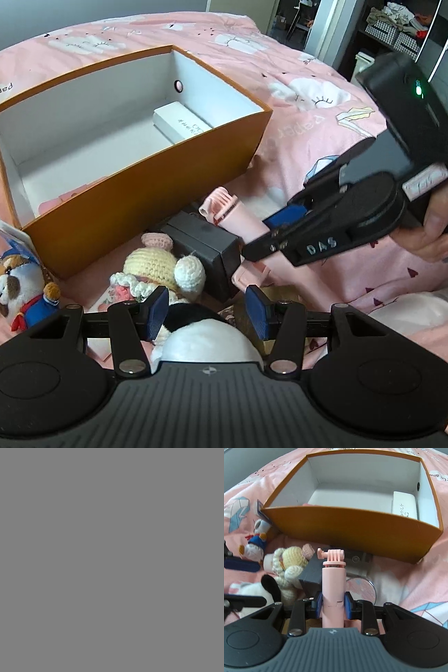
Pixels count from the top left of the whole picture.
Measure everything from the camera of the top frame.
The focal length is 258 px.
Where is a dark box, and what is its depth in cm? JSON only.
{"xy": [204, 241], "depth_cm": 22.7}
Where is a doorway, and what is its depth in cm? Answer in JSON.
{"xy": [296, 24], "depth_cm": 321.9}
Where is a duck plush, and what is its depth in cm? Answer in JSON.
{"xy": [25, 286], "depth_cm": 16.9}
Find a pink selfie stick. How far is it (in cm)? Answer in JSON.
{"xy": [235, 217], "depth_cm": 22.8}
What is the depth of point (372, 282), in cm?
23.8
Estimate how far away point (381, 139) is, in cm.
14.8
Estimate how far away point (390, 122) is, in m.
0.100
